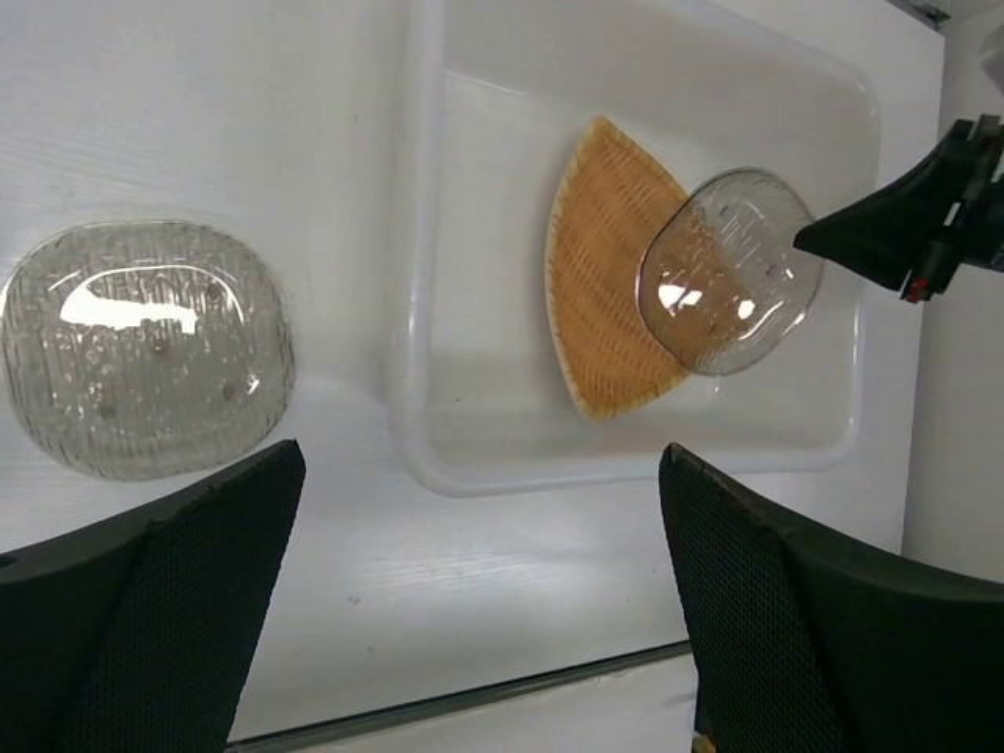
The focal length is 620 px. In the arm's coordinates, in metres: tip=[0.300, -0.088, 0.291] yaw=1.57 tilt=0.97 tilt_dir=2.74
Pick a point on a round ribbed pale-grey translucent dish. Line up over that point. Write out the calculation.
Round ribbed pale-grey translucent dish: pixel (145, 333)
Spot straight below the gripper: (271, 399)
Error right in the image ≈ -0.071 m
Error up in the image ≈ 0.039 m
Image right, in the arm's axes = (cos(yaw), sin(yaw)) = (cos(1.57), sin(1.57)) = (0.001, 1.000)
Image up, in the arm's axes = (-sin(yaw), cos(yaw)) = (-1.000, 0.001)
Move = error right × image right + error up × image up = -0.071 × (0.001, 1.000) + 0.039 × (-1.000, 0.001) = (-0.039, -0.071) m
New position = tip + move = (0.300, -0.088) + (-0.039, -0.071) = (0.261, -0.159) m
Length of the move = √((-0.039)² + (-0.071)²) = 0.081 m
Lined up already (within 0.02 m)? 0.081 ≥ 0.02, so no
